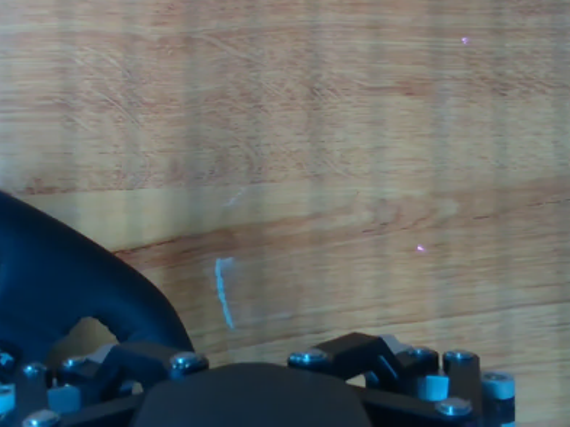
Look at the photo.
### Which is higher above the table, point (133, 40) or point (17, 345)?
Point (17, 345)

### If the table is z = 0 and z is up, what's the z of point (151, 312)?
About 9.2 centimeters

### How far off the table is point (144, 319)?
About 9.4 centimeters

